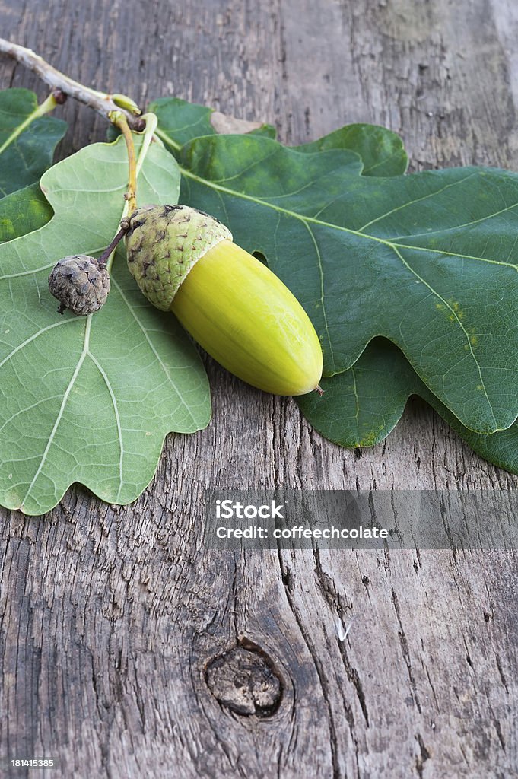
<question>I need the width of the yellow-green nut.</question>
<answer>0.014 m</answer>
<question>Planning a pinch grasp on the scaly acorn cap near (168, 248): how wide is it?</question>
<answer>0.013 m</answer>
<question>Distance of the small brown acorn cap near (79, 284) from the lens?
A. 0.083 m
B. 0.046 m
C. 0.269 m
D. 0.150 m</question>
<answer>D</answer>
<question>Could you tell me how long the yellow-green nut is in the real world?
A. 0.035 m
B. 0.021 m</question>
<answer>A</answer>
